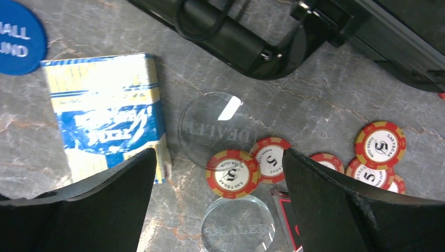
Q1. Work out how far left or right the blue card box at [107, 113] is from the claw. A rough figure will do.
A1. left by 0.07 metres

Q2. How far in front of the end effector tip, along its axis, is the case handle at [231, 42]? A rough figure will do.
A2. approximately 0.05 metres

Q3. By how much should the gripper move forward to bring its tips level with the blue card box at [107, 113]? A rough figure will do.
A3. approximately 0.02 metres

